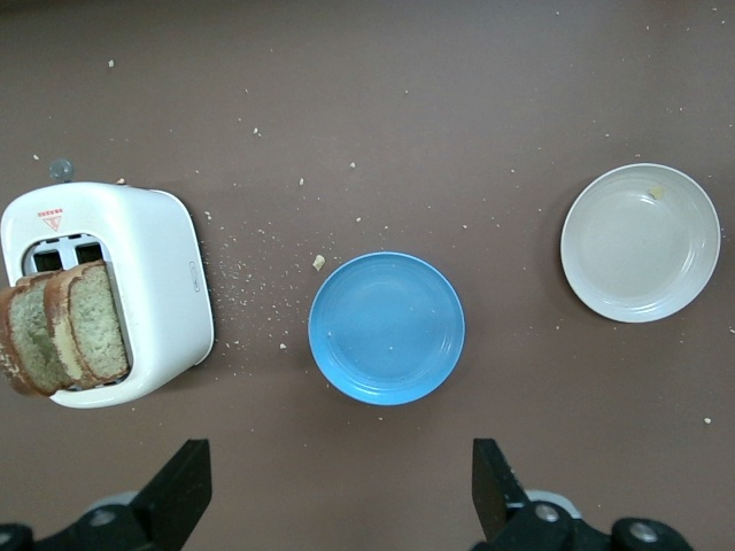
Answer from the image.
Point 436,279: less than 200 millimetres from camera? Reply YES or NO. NO
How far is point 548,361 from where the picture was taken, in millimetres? roughly 591 millimetres
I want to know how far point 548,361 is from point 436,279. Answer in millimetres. roughly 189 millimetres
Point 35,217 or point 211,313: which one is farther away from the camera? point 211,313
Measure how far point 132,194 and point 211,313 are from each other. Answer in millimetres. roughly 193 millimetres
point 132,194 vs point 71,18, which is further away point 71,18
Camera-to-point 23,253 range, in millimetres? roughly 423 millimetres
